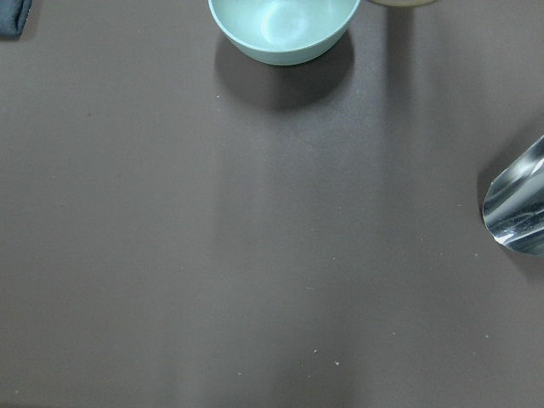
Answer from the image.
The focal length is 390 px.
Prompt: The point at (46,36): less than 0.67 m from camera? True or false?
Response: true

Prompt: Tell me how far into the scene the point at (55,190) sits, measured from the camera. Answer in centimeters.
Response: about 38 cm

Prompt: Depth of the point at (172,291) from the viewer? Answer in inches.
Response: about 13 in

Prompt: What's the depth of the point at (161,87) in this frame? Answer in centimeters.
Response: about 39 cm

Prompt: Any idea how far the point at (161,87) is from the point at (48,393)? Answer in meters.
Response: about 0.29 m

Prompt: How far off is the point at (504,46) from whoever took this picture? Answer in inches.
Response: about 14 in

